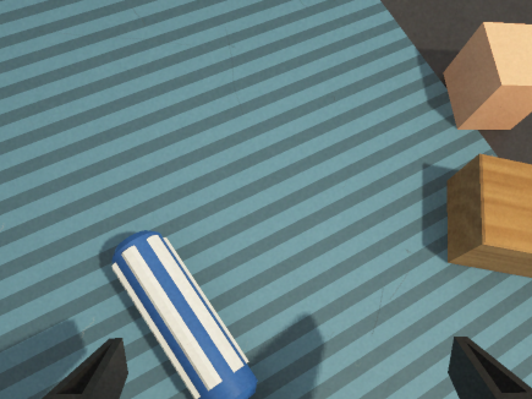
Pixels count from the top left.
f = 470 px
Q1. Check whether the screwdriver at pixel [195, 338] sits less than 2 cm away from the jaw tips. Reply YES or NO.
A1. NO

Q2. left/right + up/down from the gripper axis to the block at pixel [500, 76]
In centimeters, please. Use a full sentence.
A2. Lining up the fingers on the block at pixel [500, 76] means moving them 9.5 cm to the right and 6.7 cm up.

Q3. Give the two-axis move, ignoring depth, that centers the gripper on the block at pixel [515, 219]. In centimeters, please. Use a full sentence.
A3. The end effector points straight at the block at pixel [515, 219] after shifting 9.5 cm to the right and 1.5 cm up.

Q4. Still short of the block at pixel [500, 76] after the jaws advance 5 cm straight ahead? Reply YES or NO.
A4. YES

Q5. To point the jaws dead-on at the surface at [498, 11], how much should they move horizontally and vertically in the gripper's frame (centimeters)? Use a full sentence.
A5. The in-plane displacement between the gripper axis and the surface at [498, 11] amounts to 12.6 cm to the right and 9.5 cm up.

Q6. How much more forward travel do the fingers need to be level with the block at pixel [515, 219] (centimeters)? Use a full sentence.
A6. The block at pixel [515, 219] lies ahead of the gripper tips, along the gripper axis, by 6.8 cm.

Q7. For the next grasp on the surface at [491, 290], shift left or shift right? Use a full sentence.
A7. To line up with the surface at [491, 290], the gripper must shift right.

Q8. Teleop check — nudging the hand 9.7 cm forward, would it still be short of the surface at [498, 11]? Reply YES or NO.
A8. YES

